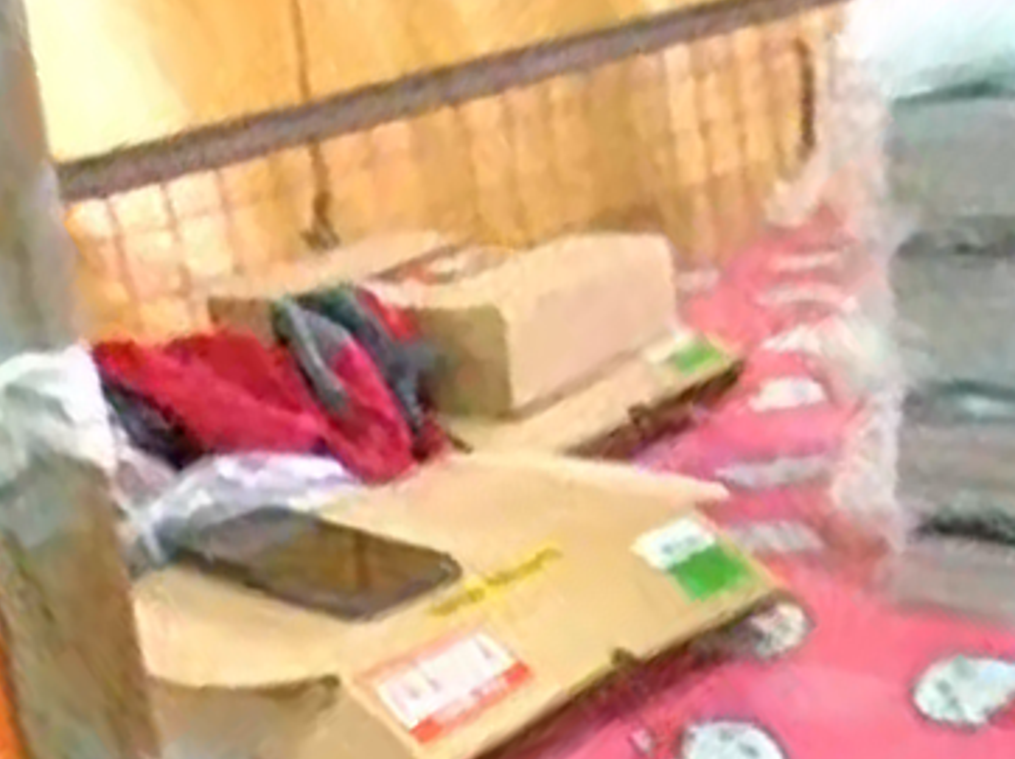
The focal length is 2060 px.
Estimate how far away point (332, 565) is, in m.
1.102
